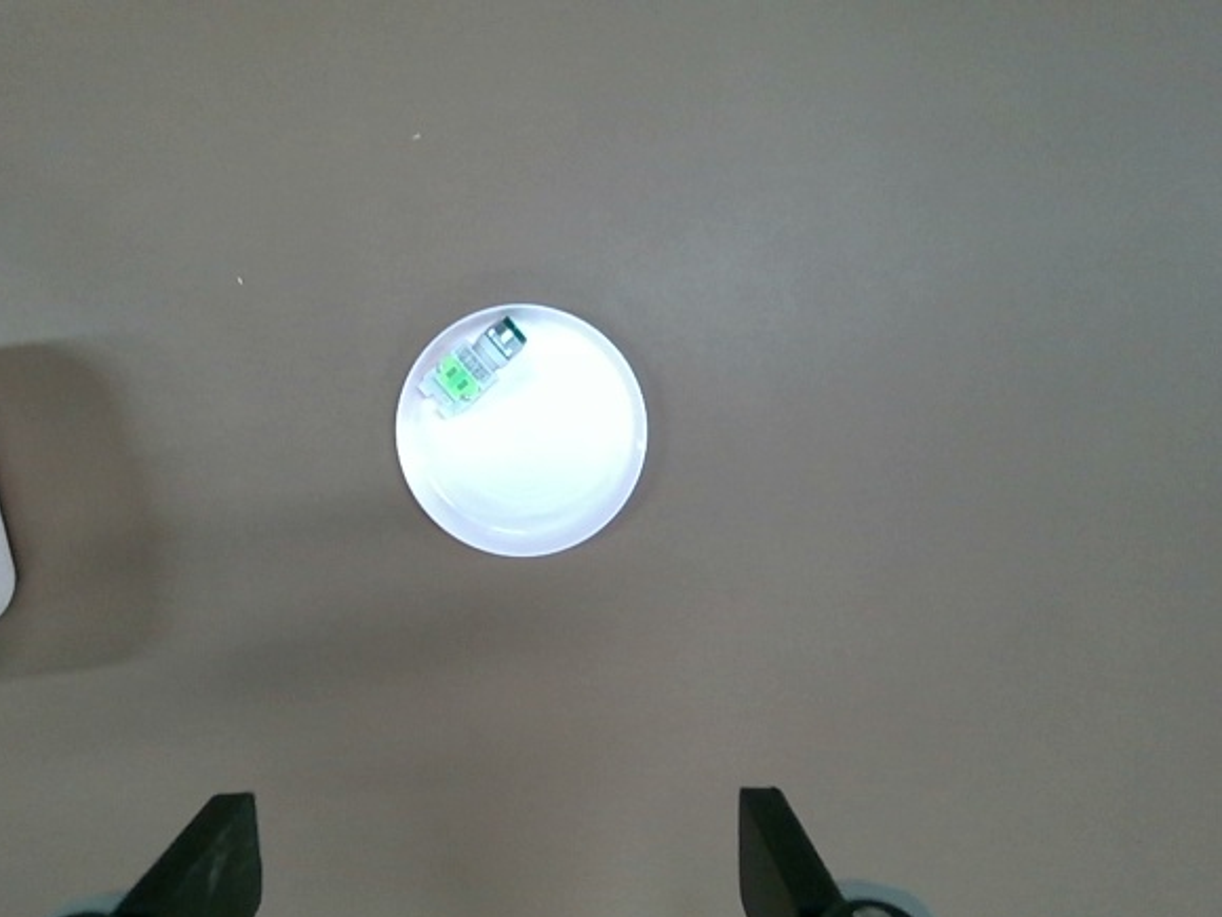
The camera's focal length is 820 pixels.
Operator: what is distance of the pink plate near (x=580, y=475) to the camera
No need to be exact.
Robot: Depth: 62 centimeters.
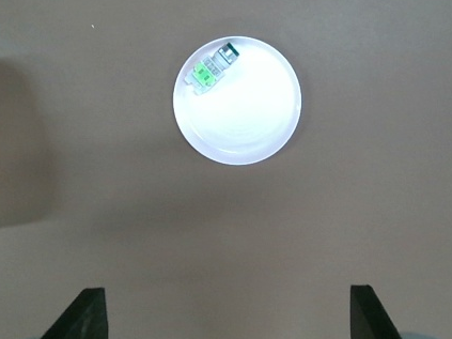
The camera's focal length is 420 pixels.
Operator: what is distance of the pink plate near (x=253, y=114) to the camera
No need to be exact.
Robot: Depth: 61 centimeters.
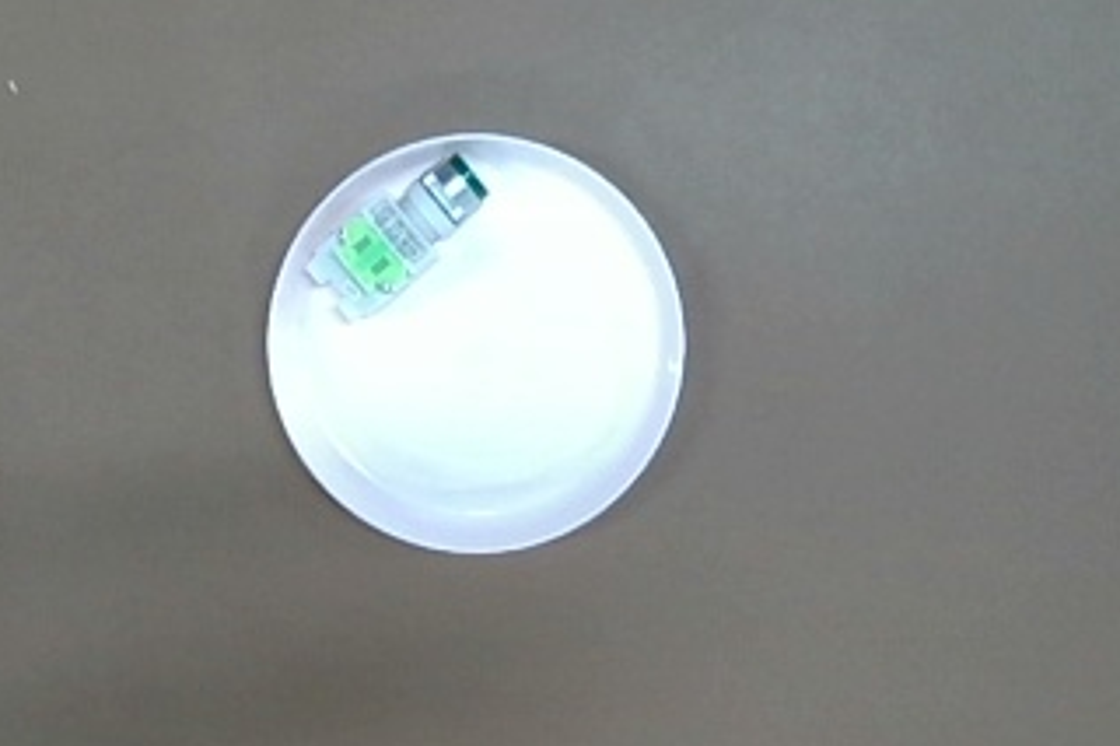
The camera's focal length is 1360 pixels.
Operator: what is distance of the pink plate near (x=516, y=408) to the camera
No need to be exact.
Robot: Depth: 62 centimeters.
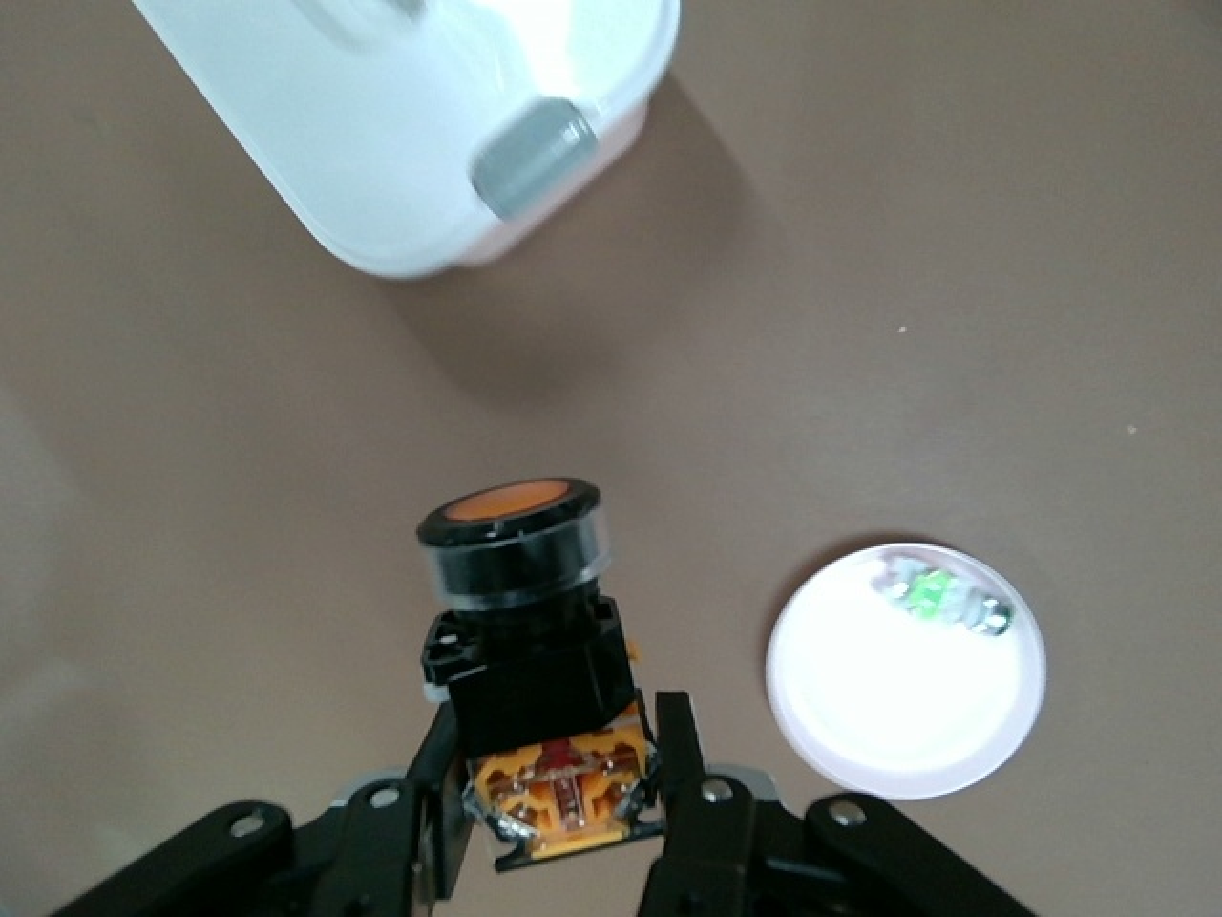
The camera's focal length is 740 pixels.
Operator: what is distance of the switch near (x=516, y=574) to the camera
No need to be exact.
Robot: Depth: 13 centimeters.
